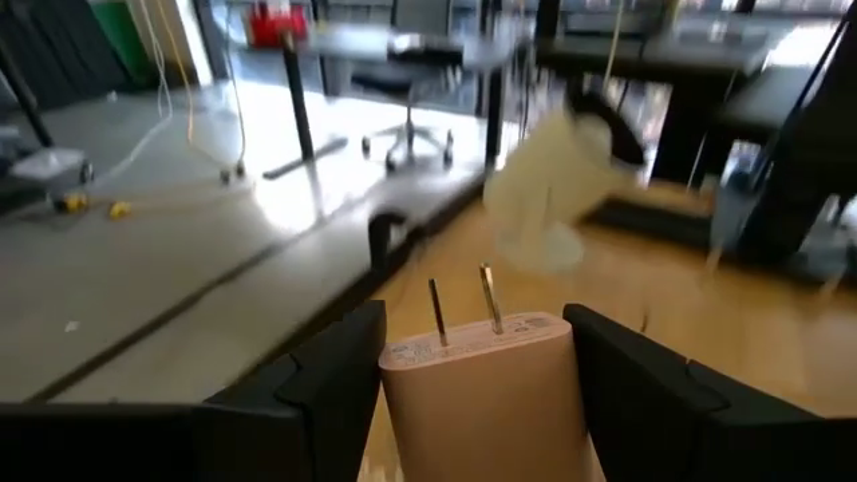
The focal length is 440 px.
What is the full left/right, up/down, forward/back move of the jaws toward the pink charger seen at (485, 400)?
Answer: Right by 0.0 centimeters / down by 0.2 centimeters / back by 2.7 centimeters
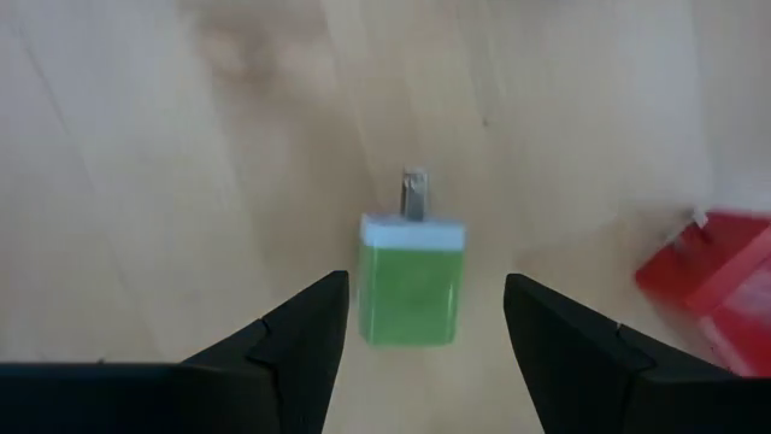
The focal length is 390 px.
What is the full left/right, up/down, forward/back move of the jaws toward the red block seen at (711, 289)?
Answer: Right by 10.9 centimeters / down by 1.7 centimeters / forward by 2.9 centimeters
